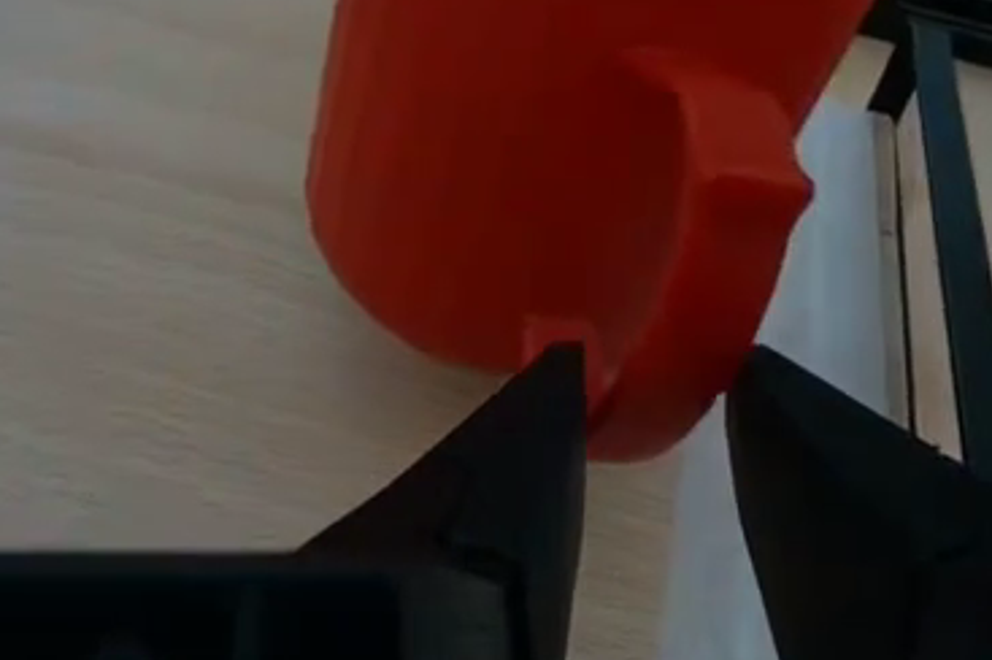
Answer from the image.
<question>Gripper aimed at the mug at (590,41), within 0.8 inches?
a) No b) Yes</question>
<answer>a) No</answer>
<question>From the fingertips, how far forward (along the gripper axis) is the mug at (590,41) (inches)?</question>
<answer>0.8 inches.</answer>
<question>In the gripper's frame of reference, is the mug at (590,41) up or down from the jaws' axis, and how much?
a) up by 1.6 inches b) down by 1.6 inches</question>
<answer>a) up by 1.6 inches</answer>
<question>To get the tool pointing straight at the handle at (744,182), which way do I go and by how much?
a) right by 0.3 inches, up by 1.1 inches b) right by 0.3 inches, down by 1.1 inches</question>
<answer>a) right by 0.3 inches, up by 1.1 inches</answer>
